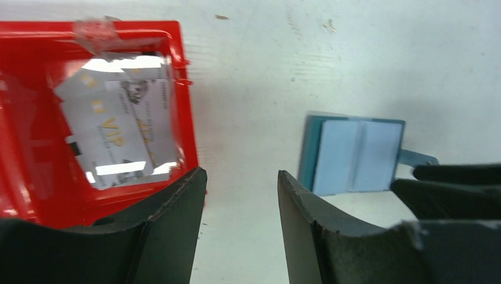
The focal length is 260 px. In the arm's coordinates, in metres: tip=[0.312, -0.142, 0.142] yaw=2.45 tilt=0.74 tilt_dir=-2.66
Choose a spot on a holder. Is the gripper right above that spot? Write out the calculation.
Holder: at (353, 154)
Going straight down, the gripper lands at: (203, 135)
Gap right in the image ≈ 0.192 m
Gap up in the image ≈ -0.032 m
Image right, in the arm's axes = (cos(yaw), sin(yaw)) = (cos(2.45), sin(2.45)) = (-0.770, 0.638)
Image up, in the arm's axes = (-sin(yaw), cos(yaw)) = (-0.638, -0.770)
Move = gap right × image right + gap up × image up = 0.192 × (-0.770, 0.638) + (-0.032) × (-0.638, -0.770) = (-0.127, 0.147) m
Target = tip + move = (0.312, -0.142) + (-0.127, 0.147) = (0.185, 0.005) m
Length of the move = √((-0.127)² + 0.147²) = 0.194 m
Lined up (within 0.02 m)? 0.194 ≥ 0.02, so no
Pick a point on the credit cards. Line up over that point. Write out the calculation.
Credit cards: at (118, 139)
Going straight down, the gripper lands at: (203, 135)
Gap right in the image ≈ -0.081 m
Gap up in the image ≈ 0.003 m
Image right, in the arm's axes = (cos(yaw), sin(yaw)) = (cos(2.45), sin(2.45)) = (-0.770, 0.638)
Image up, in the arm's axes = (-sin(yaw), cos(yaw)) = (-0.638, -0.770)
Move = gap right × image right + gap up × image up = -0.081 × (-0.770, 0.638) + 0.003 × (-0.638, -0.770) = (0.060, -0.054) m
Target = tip + move = (0.312, -0.142) + (0.060, -0.054) = (0.372, -0.196) m
Length of the move = √(0.060² + (-0.054)²) = 0.081 m
Lined up already (within 0.02 m)? 0.081 ≥ 0.02, so no
